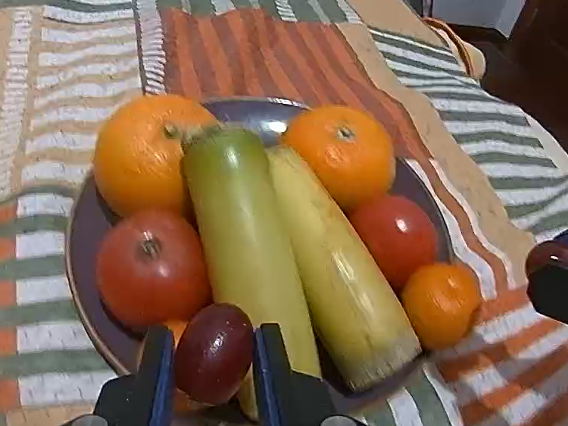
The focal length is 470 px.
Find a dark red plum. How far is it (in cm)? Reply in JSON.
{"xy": [213, 354], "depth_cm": 11.2}
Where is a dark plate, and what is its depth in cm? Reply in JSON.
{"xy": [254, 114], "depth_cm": 27.1}
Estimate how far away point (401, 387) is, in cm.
18.4
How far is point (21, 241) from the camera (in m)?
0.21
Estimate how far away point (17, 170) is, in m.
0.25
